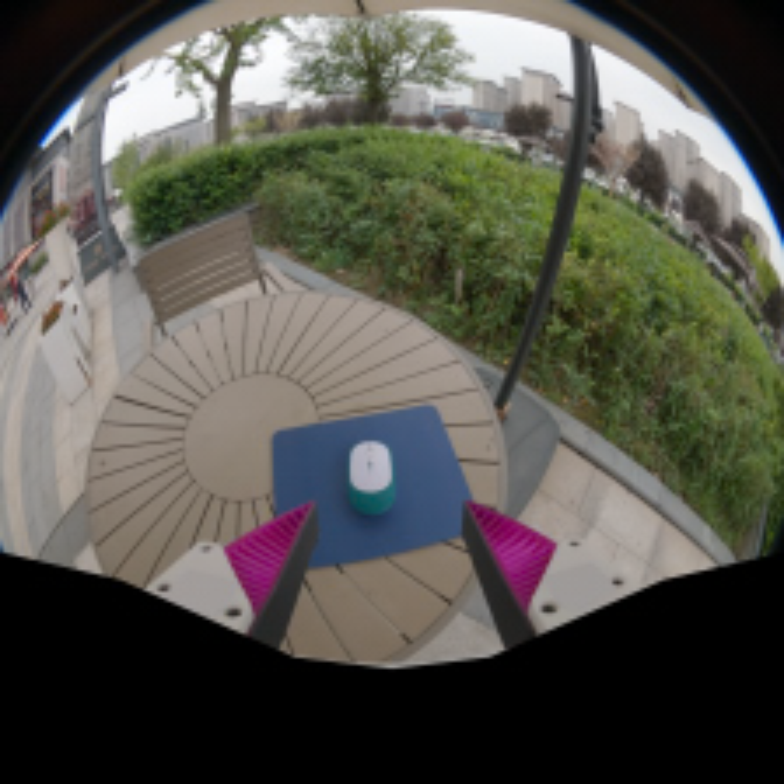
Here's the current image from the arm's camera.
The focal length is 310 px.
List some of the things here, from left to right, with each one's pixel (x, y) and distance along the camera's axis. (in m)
1. wooden chair: [183, 271]; 0.864 m
2. blue mat: [309, 460]; 0.412 m
3. teal and white mouse: [372, 484]; 0.351 m

